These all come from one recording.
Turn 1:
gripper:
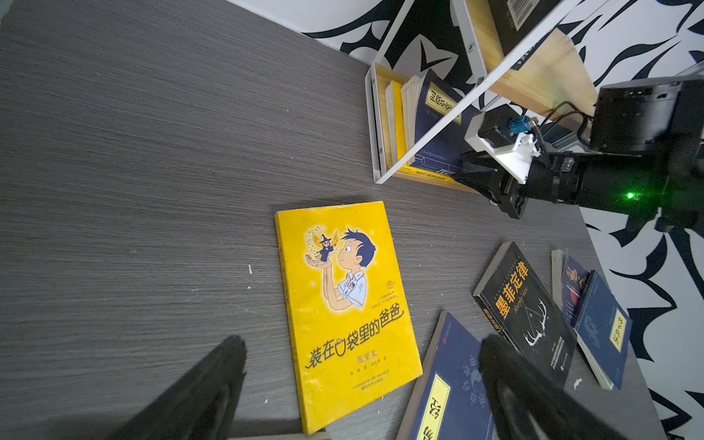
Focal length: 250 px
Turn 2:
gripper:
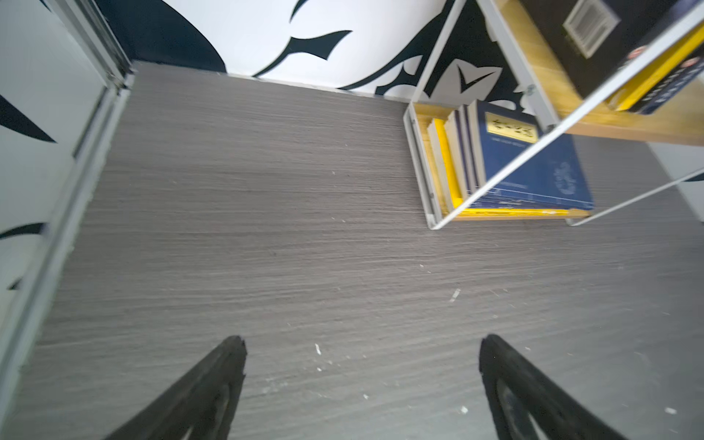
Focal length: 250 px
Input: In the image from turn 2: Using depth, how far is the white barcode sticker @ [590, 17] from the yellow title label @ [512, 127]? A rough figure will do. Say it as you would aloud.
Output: seven inches
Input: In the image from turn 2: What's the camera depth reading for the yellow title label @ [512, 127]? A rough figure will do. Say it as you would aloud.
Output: fourteen inches
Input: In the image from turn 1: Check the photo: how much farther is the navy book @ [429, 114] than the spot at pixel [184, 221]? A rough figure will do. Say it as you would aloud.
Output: five inches
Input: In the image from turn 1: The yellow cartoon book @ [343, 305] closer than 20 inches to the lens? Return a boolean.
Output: true
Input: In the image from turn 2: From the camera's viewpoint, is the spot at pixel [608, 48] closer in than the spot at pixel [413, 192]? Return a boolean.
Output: true
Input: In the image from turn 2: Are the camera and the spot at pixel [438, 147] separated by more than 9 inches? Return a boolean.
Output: true
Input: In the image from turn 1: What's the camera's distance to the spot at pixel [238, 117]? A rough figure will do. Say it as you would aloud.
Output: thirteen inches
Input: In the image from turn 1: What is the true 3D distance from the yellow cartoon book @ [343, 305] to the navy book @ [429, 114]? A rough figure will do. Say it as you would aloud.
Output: eleven inches
